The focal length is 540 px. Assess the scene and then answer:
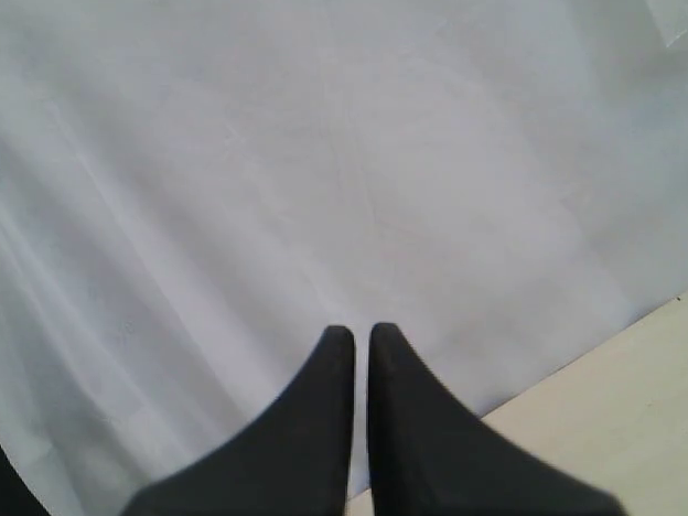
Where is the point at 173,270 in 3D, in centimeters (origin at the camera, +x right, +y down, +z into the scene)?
(-24.1, 1.8, 77.2)

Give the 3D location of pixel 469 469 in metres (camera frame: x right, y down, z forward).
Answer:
(0.014, 0.024, 0.063)

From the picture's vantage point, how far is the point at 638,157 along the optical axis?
639 mm

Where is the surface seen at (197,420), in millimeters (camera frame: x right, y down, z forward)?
(-217, 241, 821)

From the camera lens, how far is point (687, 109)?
618mm

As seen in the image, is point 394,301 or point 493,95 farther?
point 394,301

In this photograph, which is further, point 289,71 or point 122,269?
point 122,269

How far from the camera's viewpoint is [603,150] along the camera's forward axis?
64.3cm

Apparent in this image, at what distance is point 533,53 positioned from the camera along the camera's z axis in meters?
0.627

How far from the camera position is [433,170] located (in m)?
0.680

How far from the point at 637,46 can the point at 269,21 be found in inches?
17.00

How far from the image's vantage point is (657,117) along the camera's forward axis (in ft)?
2.050

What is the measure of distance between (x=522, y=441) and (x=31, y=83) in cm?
78.9

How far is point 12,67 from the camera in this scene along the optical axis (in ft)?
2.473

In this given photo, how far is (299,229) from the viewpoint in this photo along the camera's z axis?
2.389ft

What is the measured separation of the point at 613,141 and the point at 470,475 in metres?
0.671

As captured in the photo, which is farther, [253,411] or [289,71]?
[253,411]

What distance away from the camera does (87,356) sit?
830mm

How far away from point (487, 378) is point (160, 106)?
0.569 meters

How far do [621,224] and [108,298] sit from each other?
70.0 cm

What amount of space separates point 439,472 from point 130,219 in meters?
0.776
